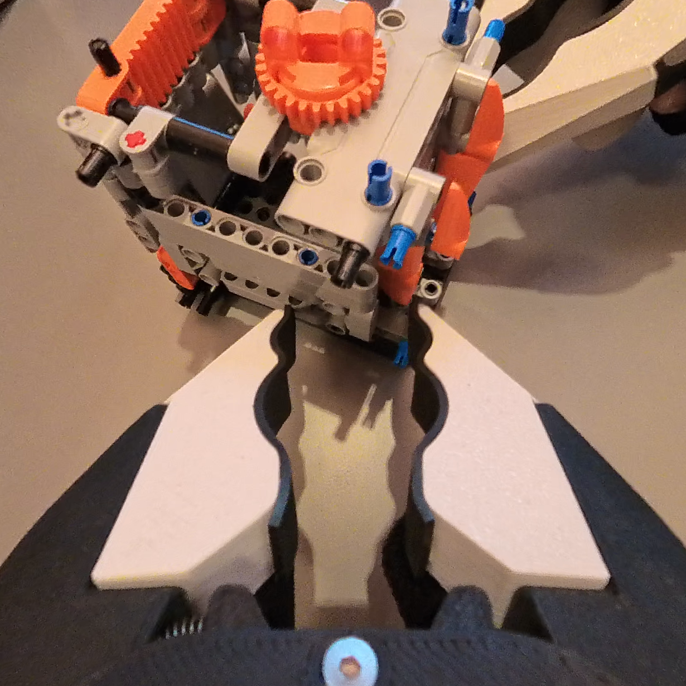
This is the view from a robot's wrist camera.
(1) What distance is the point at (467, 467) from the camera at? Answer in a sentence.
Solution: The point at (467, 467) sits about 7.7 centimeters away.
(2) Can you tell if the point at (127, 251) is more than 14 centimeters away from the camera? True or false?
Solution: True
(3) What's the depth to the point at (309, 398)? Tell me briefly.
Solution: Approximately 18.0 centimeters.
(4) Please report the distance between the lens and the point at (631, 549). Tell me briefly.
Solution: Depth: 6.4 centimeters.
